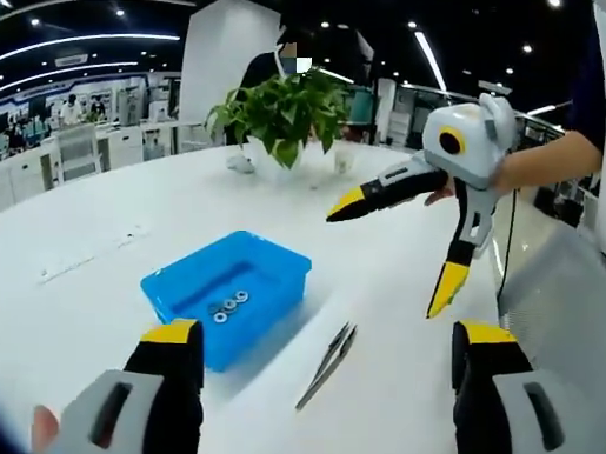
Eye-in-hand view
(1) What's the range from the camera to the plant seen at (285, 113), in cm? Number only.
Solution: 54.1
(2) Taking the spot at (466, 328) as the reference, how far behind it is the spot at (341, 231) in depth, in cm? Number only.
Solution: 40.2
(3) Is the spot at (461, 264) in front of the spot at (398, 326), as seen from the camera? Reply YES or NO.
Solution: YES
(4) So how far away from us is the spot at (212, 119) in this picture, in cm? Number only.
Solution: 62.6
